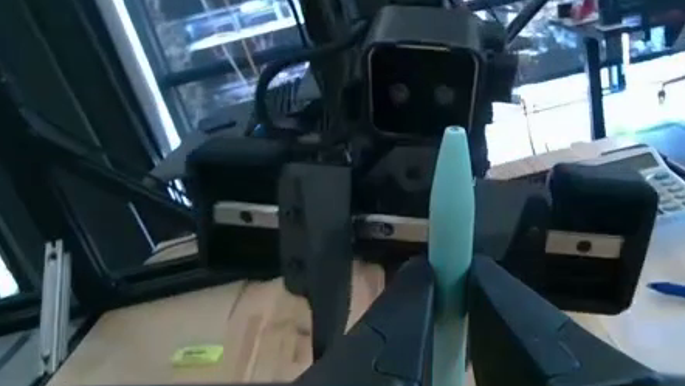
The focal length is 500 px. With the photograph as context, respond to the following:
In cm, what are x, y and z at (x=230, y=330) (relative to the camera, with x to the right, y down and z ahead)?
(-11.6, 14.6, 54.9)

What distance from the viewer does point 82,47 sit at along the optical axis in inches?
113.18

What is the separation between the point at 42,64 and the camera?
8.827 ft

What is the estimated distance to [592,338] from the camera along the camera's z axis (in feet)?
0.216

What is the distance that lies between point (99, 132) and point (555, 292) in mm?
3059

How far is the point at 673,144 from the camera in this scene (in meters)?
2.601

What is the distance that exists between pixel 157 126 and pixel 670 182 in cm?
317.5

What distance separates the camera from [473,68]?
18.6 cm

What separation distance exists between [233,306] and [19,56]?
2.570 metres

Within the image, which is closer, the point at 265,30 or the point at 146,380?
the point at 146,380

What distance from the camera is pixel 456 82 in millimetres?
190

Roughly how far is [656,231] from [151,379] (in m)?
0.492

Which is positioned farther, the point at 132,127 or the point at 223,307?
the point at 132,127

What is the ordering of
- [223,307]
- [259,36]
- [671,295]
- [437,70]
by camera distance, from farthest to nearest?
[259,36] → [223,307] → [671,295] → [437,70]

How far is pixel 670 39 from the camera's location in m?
3.012

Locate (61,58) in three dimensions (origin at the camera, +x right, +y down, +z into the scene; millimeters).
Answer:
(-1419, -689, 2751)

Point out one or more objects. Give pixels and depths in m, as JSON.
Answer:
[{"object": "light-blue stick", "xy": [444, 278], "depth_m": 0.097}]

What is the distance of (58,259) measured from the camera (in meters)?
0.627
